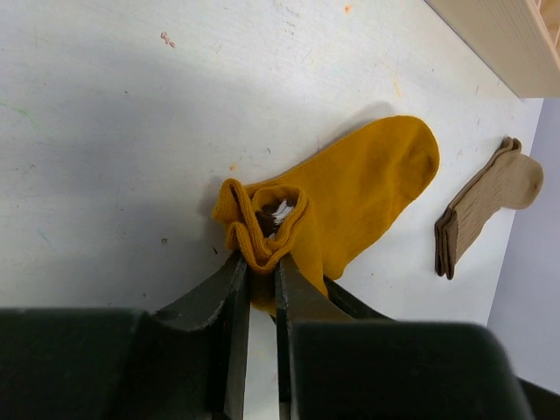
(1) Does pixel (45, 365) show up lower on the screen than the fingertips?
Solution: yes
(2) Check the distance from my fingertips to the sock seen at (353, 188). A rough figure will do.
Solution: 81 mm
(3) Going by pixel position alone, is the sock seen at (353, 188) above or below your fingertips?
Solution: above
